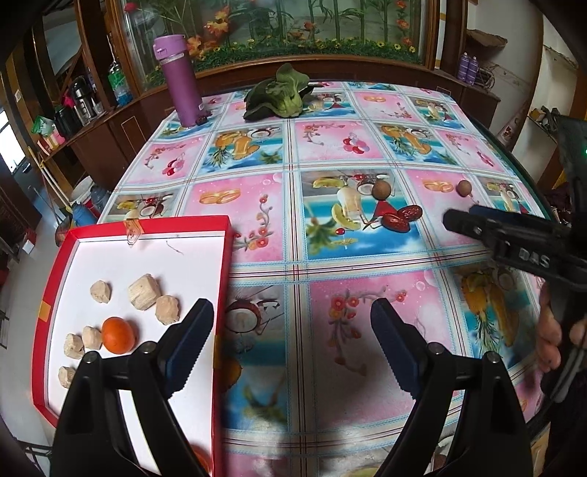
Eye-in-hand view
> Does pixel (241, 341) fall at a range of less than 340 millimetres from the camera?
Yes
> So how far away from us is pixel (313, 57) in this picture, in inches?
33.6
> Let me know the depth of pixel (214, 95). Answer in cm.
49.7
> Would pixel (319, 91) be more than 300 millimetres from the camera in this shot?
Yes
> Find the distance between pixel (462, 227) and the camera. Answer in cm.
12.9
